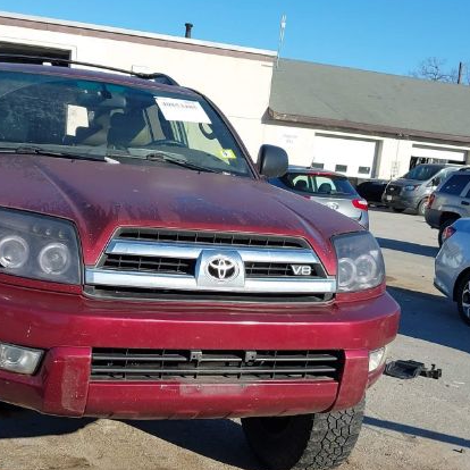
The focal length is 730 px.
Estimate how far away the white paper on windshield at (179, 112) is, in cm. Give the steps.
Endpoints: (155, 97), (210, 123)
Real size: about 37.2 cm
Apparent size = sqrt((210 - 155)^2 + (123 - 97)^2) = 61 px
Depth = focal length * real size / apparent size = 730 * 37.2 / 61 = 445.2 cm
